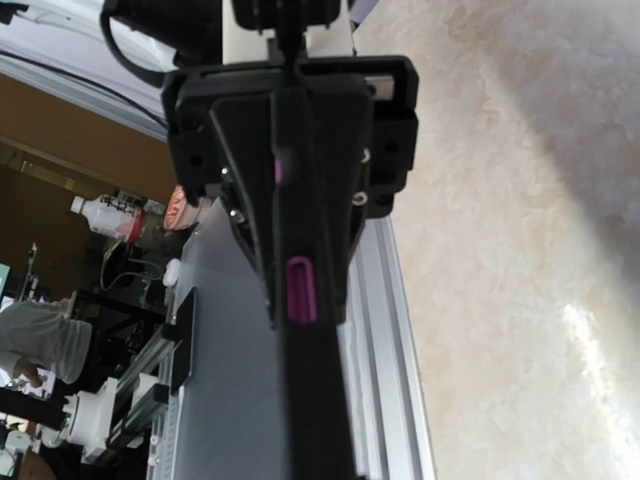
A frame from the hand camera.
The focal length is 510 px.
* **the spot at pixel [366, 215] depth from viewpoint:** 21.1 cm.
* **range to the spot at pixel [166, 340]:** 80.6 cm.
* **the spot at pixel [74, 332] camera range:** 269.1 cm.
* **the spot at pixel [361, 196] depth (from camera):** 20.1 cm.
* **range to the spot at pixel [242, 309]:** 61.8 cm.
* **depth margin the spot at pixel [57, 265] over the spot at pixel [373, 322]:** 401.0 cm.
